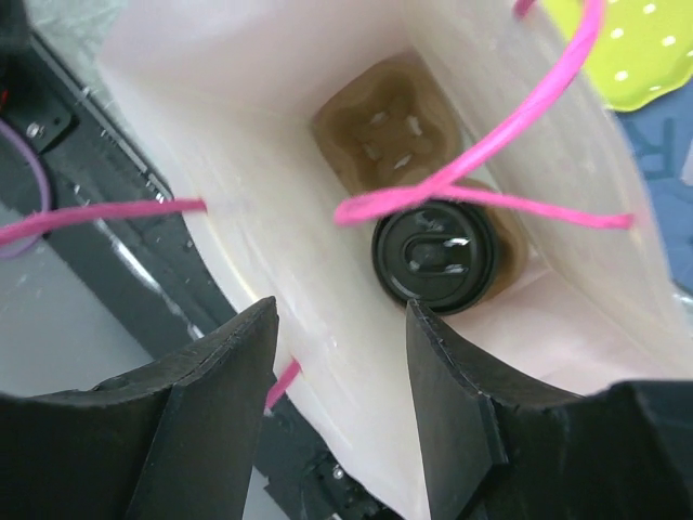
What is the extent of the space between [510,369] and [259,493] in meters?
0.434

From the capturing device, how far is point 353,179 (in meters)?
0.404

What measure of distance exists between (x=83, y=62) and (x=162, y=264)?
21.0 centimetres

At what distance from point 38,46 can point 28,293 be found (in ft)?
0.795

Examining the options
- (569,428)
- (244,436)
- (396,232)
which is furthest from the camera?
(396,232)

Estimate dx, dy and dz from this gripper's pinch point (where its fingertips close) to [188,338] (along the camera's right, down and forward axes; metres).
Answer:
(-0.161, 0.062, 0.275)

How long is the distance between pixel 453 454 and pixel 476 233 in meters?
0.231

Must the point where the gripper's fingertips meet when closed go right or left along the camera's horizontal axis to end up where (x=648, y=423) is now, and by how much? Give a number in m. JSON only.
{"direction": "right", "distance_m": 0.027}

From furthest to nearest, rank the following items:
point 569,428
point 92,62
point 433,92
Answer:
point 92,62
point 433,92
point 569,428

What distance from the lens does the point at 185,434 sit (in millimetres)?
71

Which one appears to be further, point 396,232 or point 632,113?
point 632,113

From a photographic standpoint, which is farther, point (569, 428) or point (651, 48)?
point (651, 48)

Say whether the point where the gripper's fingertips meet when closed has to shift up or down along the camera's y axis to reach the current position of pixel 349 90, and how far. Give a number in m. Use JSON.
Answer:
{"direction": "up", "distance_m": 0.164}

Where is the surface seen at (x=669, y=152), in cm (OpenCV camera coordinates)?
(29.6, -9.9, 39.5)

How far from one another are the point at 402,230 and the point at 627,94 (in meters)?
0.262

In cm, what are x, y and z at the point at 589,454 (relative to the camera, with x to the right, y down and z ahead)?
(2.1, 1.8, 3.8)

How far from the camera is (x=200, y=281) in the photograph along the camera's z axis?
0.421m

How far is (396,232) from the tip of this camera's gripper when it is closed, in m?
0.164

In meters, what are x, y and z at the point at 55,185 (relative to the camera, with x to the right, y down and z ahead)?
(-0.295, -0.071, 0.416)

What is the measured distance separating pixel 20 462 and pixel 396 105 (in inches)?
15.64

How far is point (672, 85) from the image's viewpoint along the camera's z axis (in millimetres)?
374

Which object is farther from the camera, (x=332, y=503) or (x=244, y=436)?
(x=332, y=503)

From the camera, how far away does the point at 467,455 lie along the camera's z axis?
0.066 metres

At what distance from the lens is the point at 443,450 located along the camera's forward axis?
84 mm

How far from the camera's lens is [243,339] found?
10.6cm

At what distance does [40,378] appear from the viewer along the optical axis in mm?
432

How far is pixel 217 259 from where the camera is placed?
0.557 ft
